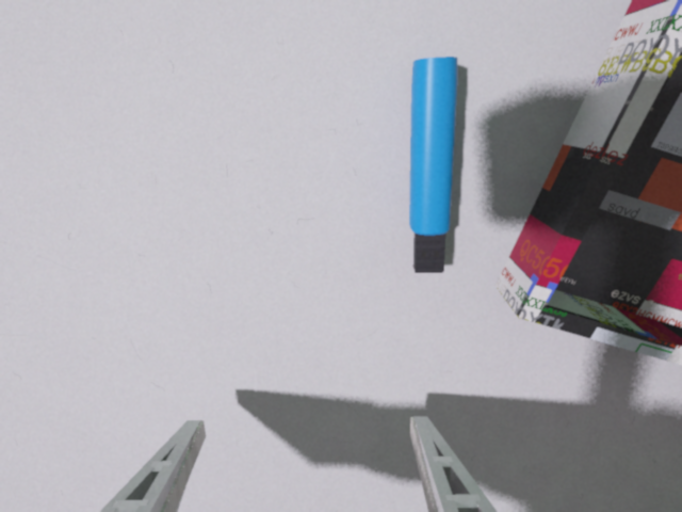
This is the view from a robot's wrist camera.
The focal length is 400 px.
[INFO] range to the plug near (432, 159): 3.8 inches
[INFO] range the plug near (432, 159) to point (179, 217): 3.0 inches
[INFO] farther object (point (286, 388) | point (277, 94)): point (286, 388)
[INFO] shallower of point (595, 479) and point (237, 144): point (237, 144)
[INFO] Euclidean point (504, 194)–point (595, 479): 4.6 inches
